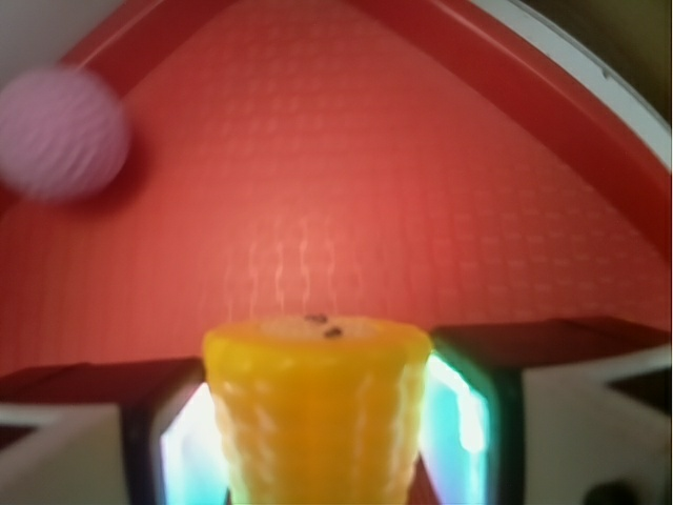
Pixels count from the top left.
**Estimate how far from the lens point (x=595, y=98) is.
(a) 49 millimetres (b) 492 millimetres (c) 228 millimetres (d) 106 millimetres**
d

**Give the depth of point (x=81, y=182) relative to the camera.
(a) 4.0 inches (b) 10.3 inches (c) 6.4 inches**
a

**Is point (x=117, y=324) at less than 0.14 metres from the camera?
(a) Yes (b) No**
a

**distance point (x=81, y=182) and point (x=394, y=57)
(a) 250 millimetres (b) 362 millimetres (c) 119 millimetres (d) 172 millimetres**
c

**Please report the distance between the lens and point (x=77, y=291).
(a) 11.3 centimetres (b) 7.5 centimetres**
a

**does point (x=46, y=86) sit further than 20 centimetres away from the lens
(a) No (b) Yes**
a

